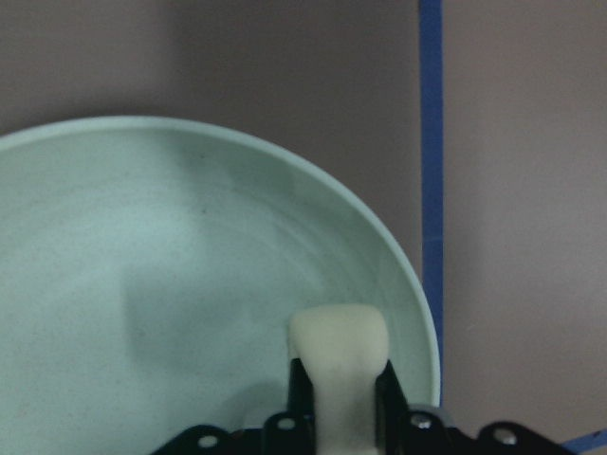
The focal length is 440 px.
If I'm looking through this camera, how far away is point (332, 134) (centimetres)? Leave out the unit. 16.2
How far does the camera sit from point (26, 91) (centimetres)? Leave out the unit. 13.2
Can you tell how far point (284, 273) is from the camera (centimetres)? Leave out the unit. 16.3
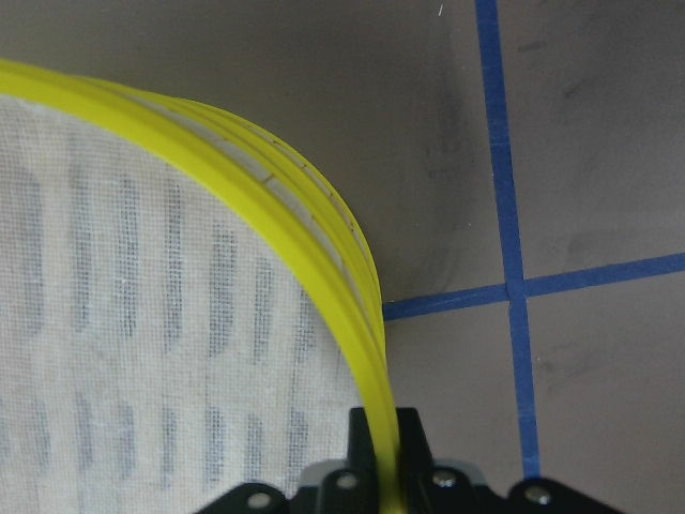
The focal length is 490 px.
If I'm looking through this camera, how far away is point (406, 384) (centimetres)? Leave out the unit. 27.4
How far does the camera sit from point (162, 201) (centimetres)? Leave out the unit. 14.4
Can you tell how far point (320, 420) is from the camera (centimetres)? Leave out the unit. 16.1
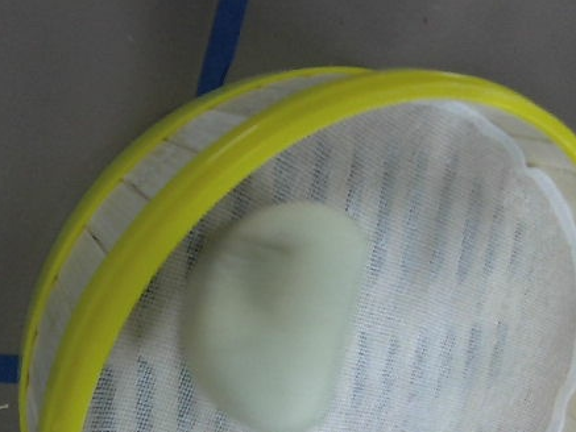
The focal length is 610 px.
If I'm looking through this camera, how far away is point (48, 177) (centimetres)? Leave out the unit. 18.8
How far does the camera sit from point (120, 9) (centimetres)? Leave out the unit. 18.8
Can you tell how far point (23, 389) is from the camera (centimetres)? Leave out the unit. 19.1
